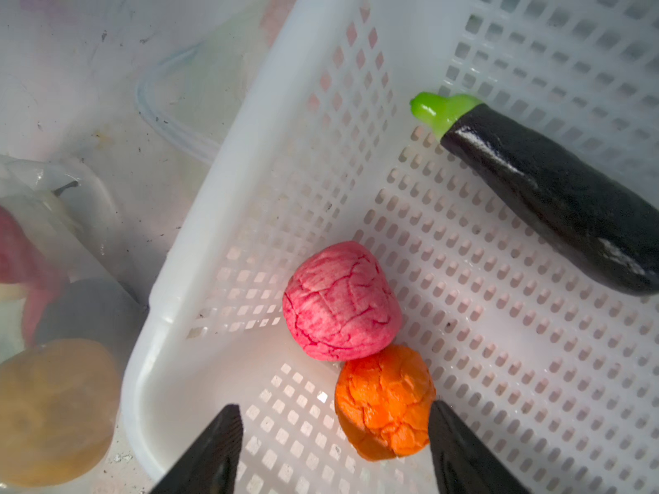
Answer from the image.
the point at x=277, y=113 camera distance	117 mm
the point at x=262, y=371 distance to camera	184 mm
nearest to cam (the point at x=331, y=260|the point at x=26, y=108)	The point at x=331, y=260
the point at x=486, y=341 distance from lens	192 mm
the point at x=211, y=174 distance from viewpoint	118 mm
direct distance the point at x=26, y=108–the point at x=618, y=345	519 mm
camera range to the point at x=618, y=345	177 mm
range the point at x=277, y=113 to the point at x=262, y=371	148 mm
